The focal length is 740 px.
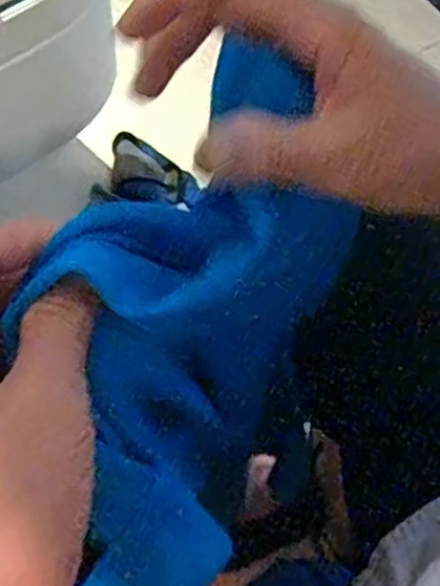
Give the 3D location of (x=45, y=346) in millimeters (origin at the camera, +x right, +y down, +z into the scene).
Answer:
(-53, 16, 230)

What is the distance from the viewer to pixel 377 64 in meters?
0.247

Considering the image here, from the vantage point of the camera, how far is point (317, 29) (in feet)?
0.799

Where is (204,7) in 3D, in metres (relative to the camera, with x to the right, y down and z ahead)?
(-0.005, -0.097, 0.244)

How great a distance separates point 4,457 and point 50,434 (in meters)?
0.015

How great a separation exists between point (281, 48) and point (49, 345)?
0.124 m

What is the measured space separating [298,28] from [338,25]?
14mm

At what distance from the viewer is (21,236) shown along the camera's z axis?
0.791ft

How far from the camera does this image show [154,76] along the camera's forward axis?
26.8 cm

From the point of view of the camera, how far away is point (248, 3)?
24.2 cm

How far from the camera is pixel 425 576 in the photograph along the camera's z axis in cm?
38.3

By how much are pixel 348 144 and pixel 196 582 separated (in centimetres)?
21.4

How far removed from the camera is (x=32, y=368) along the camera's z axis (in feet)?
0.741

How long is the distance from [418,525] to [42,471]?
0.269 metres

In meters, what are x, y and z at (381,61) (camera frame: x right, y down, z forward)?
(0.055, -0.079, 0.247)

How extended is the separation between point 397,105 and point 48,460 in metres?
0.158

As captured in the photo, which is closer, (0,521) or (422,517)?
(0,521)

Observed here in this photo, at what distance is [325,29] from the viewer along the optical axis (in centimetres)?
24.4

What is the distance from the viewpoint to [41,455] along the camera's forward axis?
0.710ft
